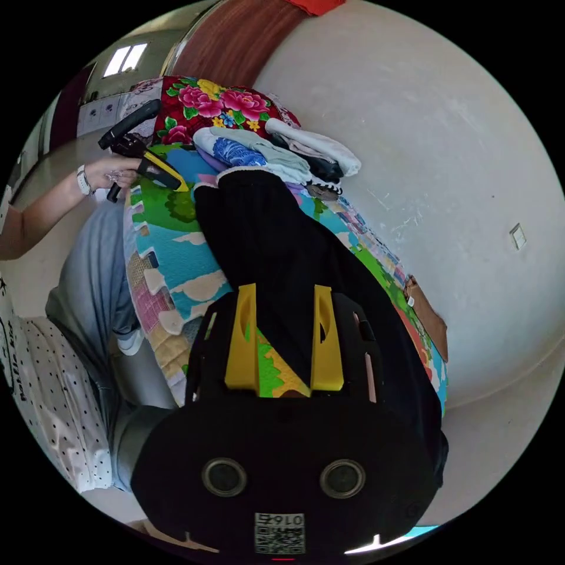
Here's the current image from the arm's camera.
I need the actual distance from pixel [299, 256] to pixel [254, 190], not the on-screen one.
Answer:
203 millimetres.
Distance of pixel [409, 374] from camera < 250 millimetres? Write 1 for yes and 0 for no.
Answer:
0
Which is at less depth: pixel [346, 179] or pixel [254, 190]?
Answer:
Pixel [254, 190].
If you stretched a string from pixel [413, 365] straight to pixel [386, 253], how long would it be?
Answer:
733 millimetres.
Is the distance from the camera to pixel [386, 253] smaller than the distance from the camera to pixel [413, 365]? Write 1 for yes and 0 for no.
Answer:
0
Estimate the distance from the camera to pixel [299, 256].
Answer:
364 millimetres.
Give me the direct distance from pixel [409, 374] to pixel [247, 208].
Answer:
579 millimetres.
